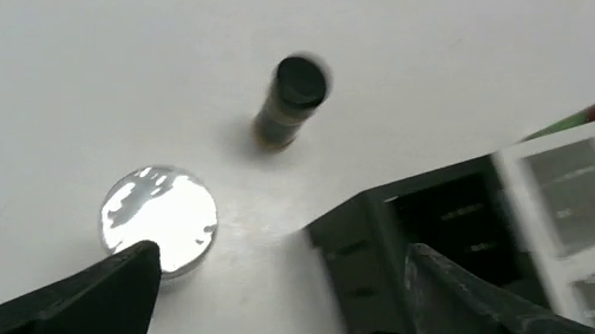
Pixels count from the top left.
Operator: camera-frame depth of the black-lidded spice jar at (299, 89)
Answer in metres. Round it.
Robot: Its depth is about 0.32m.
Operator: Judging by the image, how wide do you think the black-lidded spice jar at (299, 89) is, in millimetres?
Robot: 34mm, roughly.
